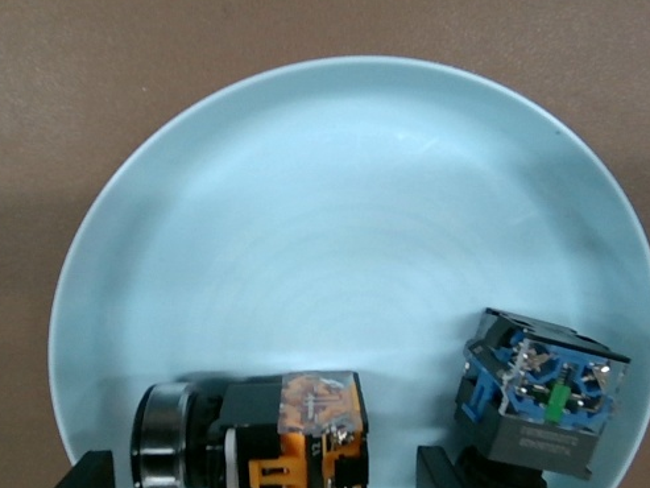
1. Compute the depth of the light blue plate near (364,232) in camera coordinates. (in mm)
163 mm
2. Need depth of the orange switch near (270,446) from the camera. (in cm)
13.5 cm
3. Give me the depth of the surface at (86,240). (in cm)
14.0 cm
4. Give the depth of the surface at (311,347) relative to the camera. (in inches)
6.6 in
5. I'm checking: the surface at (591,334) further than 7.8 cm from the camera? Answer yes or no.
yes
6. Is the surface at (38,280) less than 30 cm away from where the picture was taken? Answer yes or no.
yes
